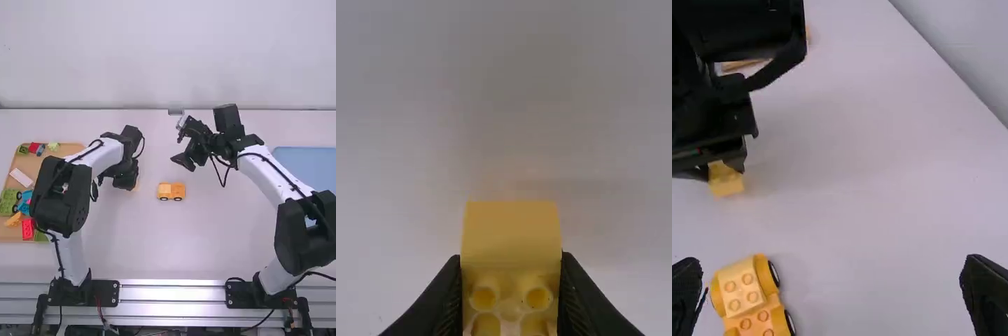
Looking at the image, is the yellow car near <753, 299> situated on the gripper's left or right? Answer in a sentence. For alignment with the yellow car near <753, 299>, the direction of travel is left.
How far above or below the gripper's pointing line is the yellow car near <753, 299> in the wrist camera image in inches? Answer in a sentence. The up/down offset of the yellow car near <753, 299> from the tool axis, in the gripper frame, is 5.0 inches down.
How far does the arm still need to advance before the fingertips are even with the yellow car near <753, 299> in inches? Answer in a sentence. Measured along the approach axis, the fingertips are short of the yellow car near <753, 299> by 3.6 inches.
